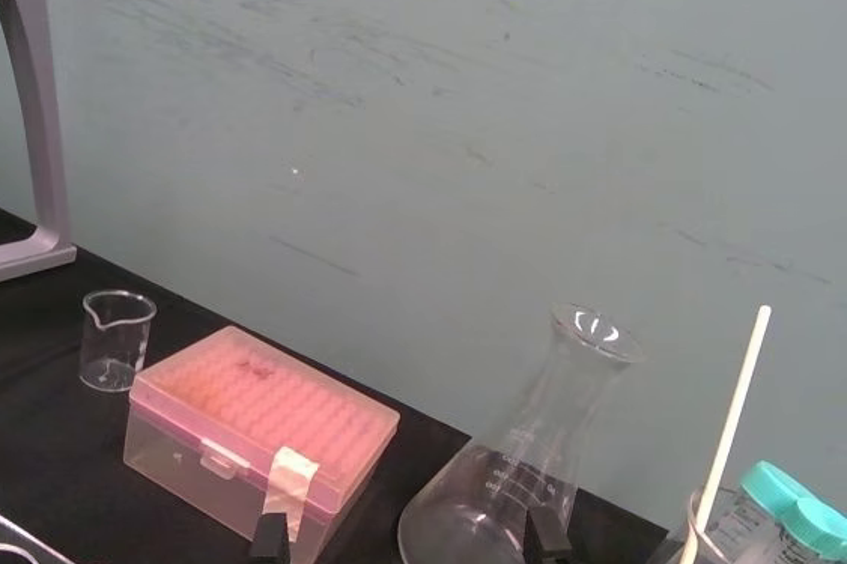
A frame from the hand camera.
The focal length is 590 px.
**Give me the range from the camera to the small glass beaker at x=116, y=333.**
roughly 32.8 centimetres

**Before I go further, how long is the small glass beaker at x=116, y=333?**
roughly 6.1 centimetres

